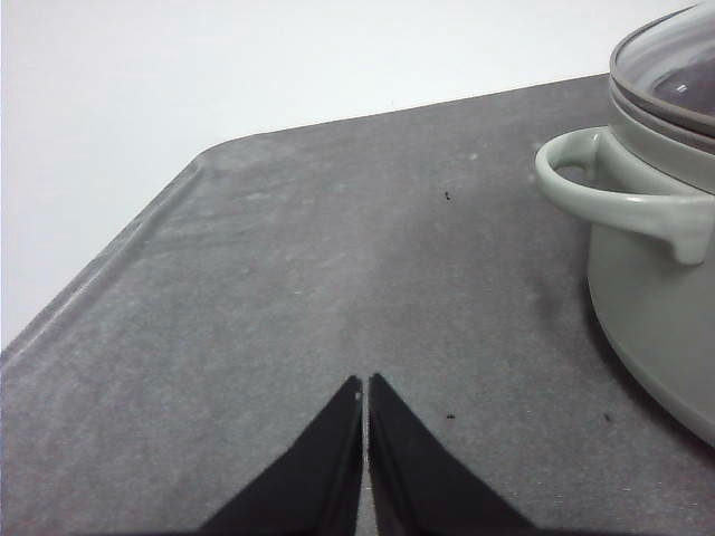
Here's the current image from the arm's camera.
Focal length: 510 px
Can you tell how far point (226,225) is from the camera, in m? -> Maybe 0.52 m.
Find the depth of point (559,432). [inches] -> I'd say 10 in.
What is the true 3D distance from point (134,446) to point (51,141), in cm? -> That's roughly 68 cm.
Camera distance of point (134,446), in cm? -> Somewhere near 29 cm.
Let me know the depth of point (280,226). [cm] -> 50 cm or so.
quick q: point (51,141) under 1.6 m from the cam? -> yep
